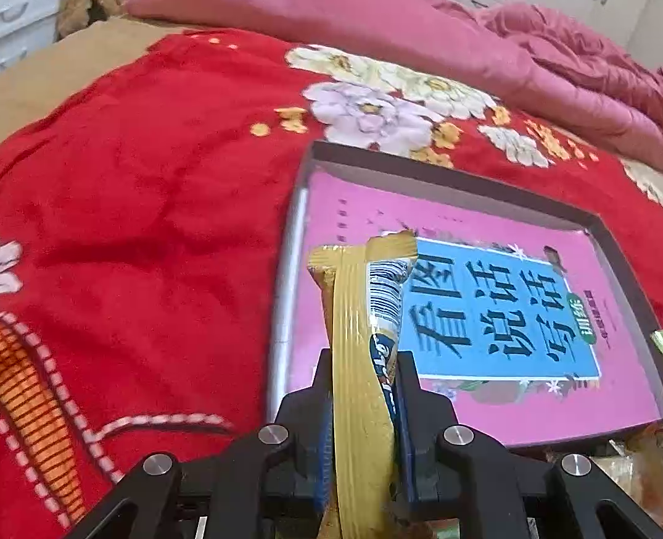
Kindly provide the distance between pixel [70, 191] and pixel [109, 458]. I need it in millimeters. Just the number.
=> 194
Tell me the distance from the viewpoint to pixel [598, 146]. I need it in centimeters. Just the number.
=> 65.9
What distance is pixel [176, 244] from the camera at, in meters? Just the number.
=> 0.233
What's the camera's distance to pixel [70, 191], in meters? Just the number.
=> 0.229
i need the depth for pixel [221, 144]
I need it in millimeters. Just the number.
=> 297
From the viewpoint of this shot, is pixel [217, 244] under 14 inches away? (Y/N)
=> Y
